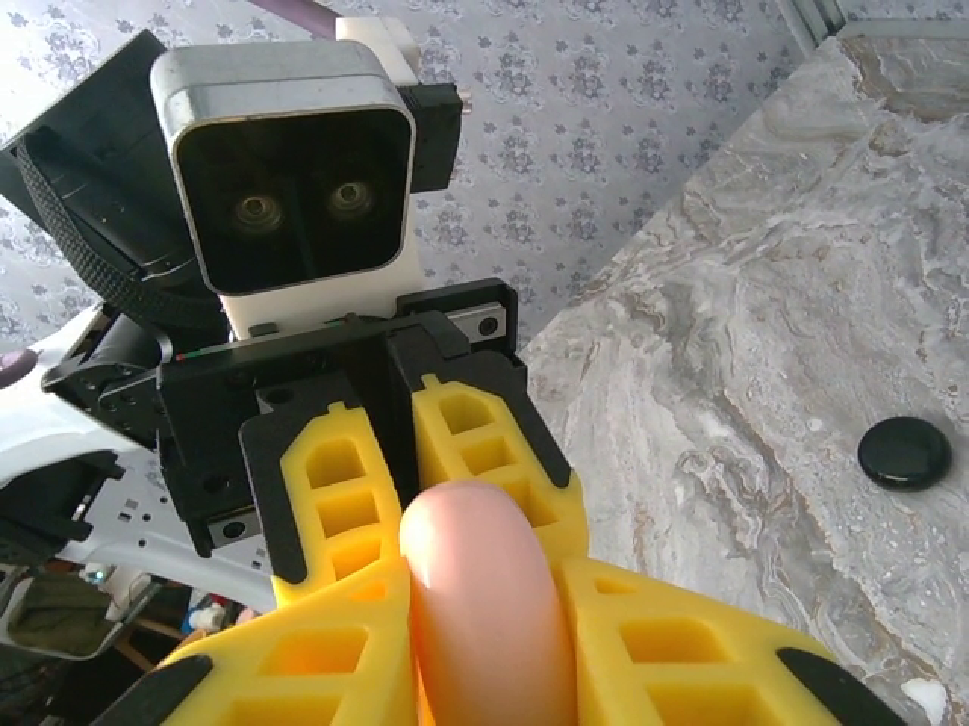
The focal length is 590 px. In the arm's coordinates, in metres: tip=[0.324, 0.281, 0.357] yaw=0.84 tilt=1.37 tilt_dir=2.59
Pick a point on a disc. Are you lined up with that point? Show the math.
Disc: pixel (904, 451)
Where the gripper would land if lowered straight down: (493, 586)
Offset right in the image ≈ 0.064 m
Offset up in the image ≈ 0.188 m
Image right, in the arm's axes = (cos(yaw), sin(yaw)) = (cos(0.84), sin(0.84)) = (0.667, 0.745)
Image up, in the arm's axes = (-sin(yaw), cos(yaw)) = (-0.745, 0.667)
Move = offset right × image right + offset up × image up = 0.064 × (0.667, 0.745) + 0.188 × (-0.745, 0.667) = (-0.097, 0.173) m
Goal = tip + move = (0.324, 0.281) + (-0.097, 0.173) = (0.227, 0.454) m
Length of the move = √((-0.097)² + 0.173²) = 0.198 m
Lined up (within 0.02 m)? 0.198 ≥ 0.02, so no
